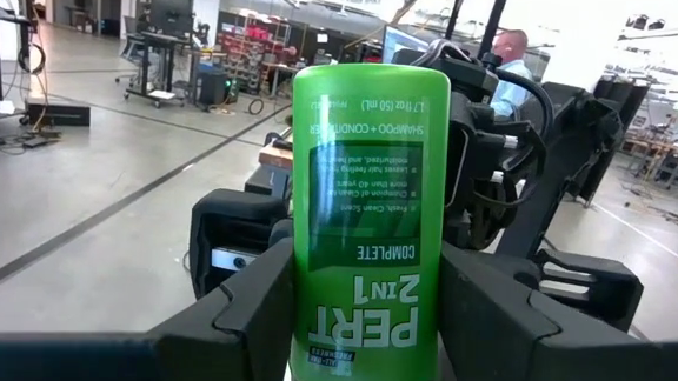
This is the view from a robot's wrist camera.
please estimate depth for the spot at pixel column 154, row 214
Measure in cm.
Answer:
Close to 261.6 cm.
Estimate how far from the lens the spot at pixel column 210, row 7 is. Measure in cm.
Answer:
Somewhere near 561.3 cm.
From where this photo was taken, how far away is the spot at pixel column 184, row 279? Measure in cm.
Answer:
About 202.9 cm from the camera.
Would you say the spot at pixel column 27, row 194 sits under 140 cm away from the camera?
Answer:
no
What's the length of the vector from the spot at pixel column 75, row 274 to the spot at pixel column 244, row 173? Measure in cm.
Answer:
Approximately 198.8 cm.
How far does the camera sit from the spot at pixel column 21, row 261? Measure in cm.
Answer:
Approximately 187.0 cm.
